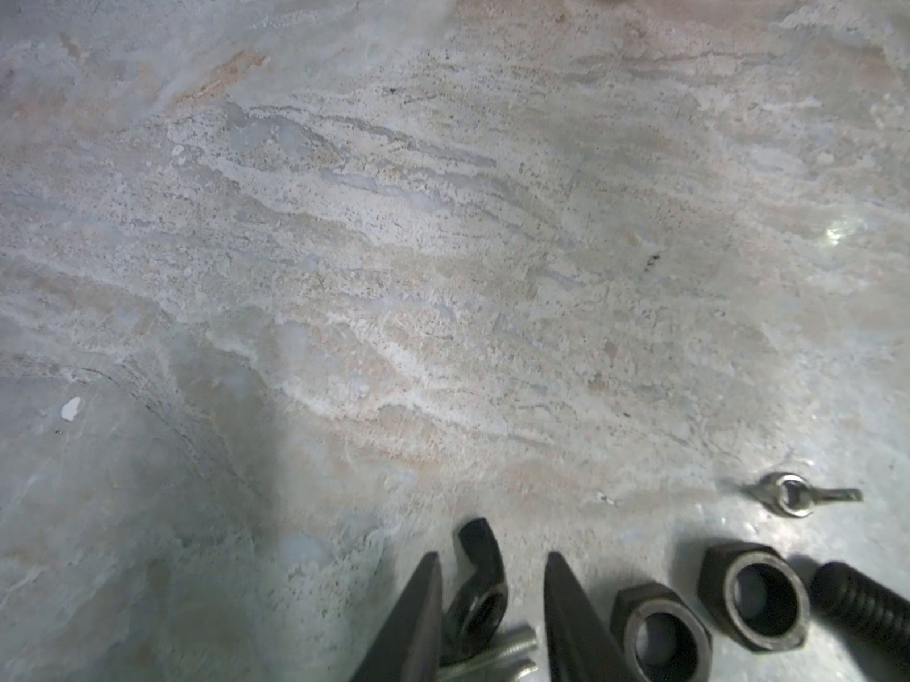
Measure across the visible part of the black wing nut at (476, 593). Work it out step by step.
Real size ≈ 1.5 cm
Opposite edges: (457, 591), (508, 598)
Size in the image = √((508 - 457)² + (598 - 591)²) = 51 px
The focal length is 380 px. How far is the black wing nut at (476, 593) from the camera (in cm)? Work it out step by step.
Distance from the camera = focal length · real size / size in the image = 380 · 1.5 / 51 = 11.2 cm
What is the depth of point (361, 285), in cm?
15.2
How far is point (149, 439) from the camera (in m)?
0.140
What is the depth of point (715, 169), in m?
0.156
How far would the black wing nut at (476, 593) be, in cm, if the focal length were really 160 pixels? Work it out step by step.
Distance from the camera = focal length · real size / size in the image = 160 · 1.5 / 51 = 4.7 cm
